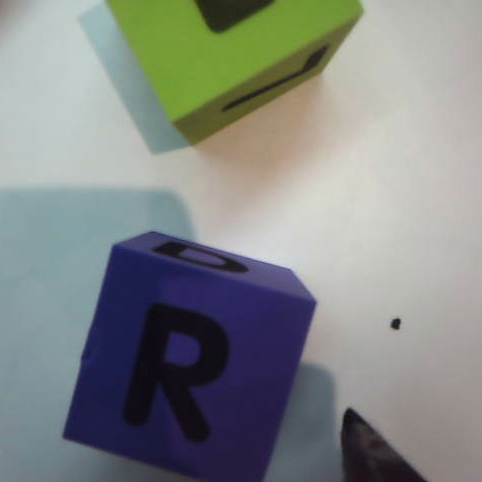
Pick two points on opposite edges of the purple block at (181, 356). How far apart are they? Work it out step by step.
Real span ≈ 5.2 cm
Edges: (90, 331), (291, 388)
Apparent span = √((291 - 90)² + (388 - 331)²) = 209 px
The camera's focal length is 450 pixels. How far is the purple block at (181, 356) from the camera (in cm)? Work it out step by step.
Distance = focal length × real span / apparent span = 450 × 5.2 / 209 = 11.2 cm
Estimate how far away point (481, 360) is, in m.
0.16
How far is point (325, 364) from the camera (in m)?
0.16
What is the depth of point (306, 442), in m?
0.17
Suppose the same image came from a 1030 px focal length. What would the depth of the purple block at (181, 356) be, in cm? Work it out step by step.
Distance = focal length × real span / apparent span = 1030 × 5.2 / 209 = 25.6 cm
